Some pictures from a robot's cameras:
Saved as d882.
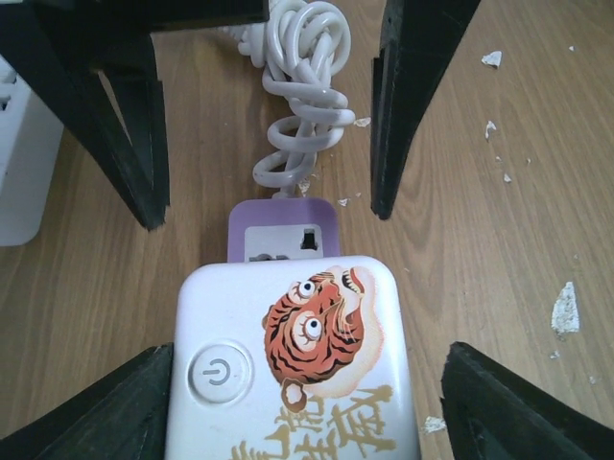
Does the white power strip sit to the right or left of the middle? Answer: left
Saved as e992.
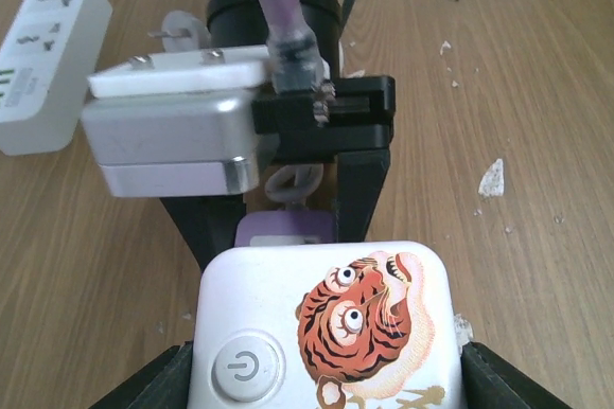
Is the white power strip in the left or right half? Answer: left
